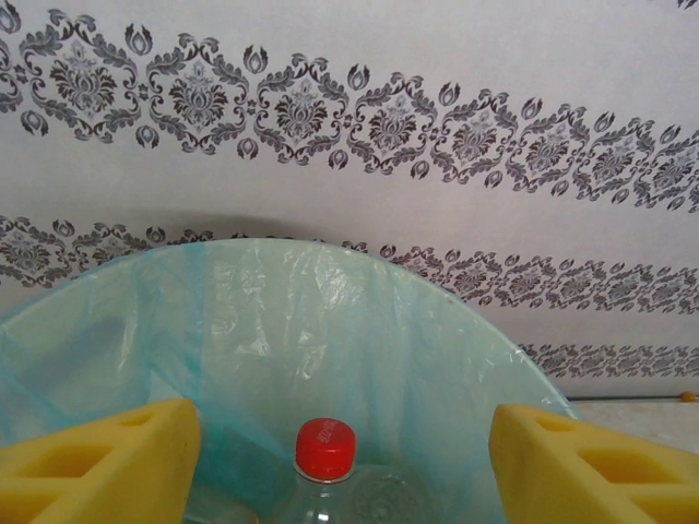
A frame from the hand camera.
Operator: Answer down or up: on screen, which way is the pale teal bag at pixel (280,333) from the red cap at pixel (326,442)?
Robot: up
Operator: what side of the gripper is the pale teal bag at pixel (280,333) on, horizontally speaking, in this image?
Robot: left
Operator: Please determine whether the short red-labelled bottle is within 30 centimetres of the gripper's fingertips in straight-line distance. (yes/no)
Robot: yes
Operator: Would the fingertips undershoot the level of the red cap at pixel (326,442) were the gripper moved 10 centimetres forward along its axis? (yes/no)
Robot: no
